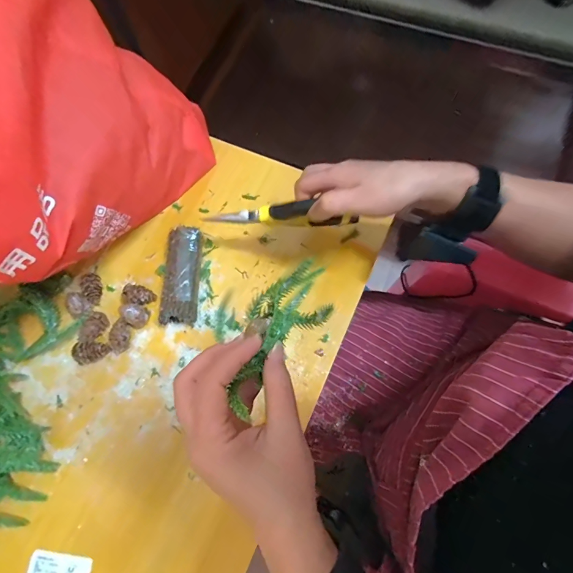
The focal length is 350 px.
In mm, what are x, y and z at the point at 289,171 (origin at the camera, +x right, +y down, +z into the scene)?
(4, -147, 451)

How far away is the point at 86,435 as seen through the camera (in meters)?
0.364

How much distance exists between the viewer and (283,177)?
1.471 feet

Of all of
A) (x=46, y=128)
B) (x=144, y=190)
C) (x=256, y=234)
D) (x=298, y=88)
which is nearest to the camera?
(x=46, y=128)

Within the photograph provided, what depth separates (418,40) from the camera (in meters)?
0.473

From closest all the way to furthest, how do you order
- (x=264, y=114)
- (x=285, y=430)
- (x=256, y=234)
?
(x=285, y=430), (x=256, y=234), (x=264, y=114)

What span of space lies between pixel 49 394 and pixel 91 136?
26.9cm

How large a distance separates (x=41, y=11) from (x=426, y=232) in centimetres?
38.8

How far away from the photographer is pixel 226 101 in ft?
2.276

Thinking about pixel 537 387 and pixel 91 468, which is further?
pixel 91 468

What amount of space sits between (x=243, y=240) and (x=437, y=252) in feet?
0.708

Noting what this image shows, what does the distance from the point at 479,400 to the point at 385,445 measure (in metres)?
0.196

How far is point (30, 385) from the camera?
14.96 inches

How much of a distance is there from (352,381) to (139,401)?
9.45 inches

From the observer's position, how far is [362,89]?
0.583 m

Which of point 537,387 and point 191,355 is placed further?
point 191,355

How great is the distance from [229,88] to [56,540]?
2.325 ft

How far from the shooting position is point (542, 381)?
21.1 cm

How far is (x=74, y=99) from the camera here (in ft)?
1.031

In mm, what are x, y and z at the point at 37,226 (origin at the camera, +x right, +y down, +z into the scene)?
(-188, -46, 267)

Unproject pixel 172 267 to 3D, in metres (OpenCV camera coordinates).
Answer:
(-0.126, -0.021, 0.391)

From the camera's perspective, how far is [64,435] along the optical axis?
36.5 centimetres
